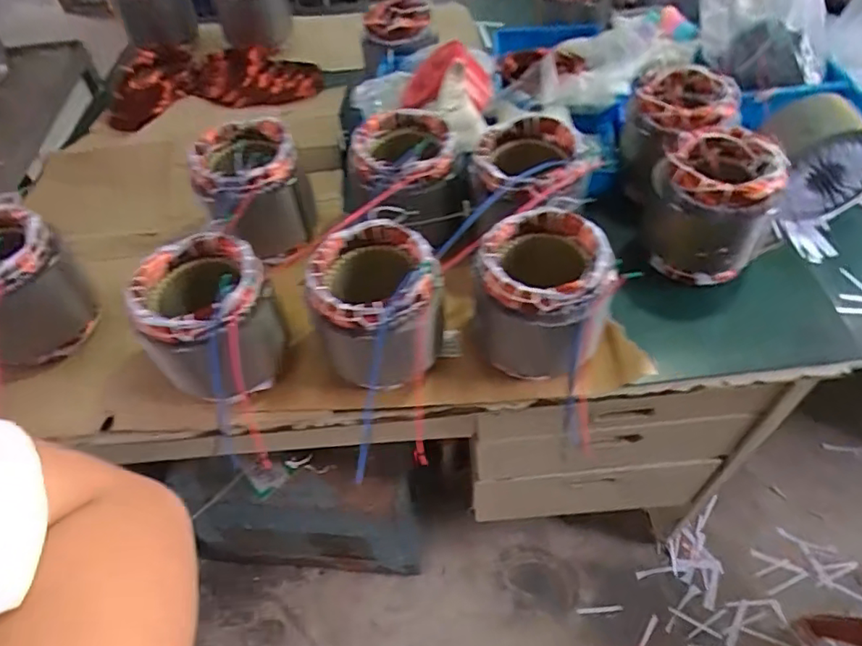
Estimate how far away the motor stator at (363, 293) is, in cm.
65.8
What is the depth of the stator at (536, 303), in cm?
66.3
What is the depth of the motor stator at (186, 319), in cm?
67.0
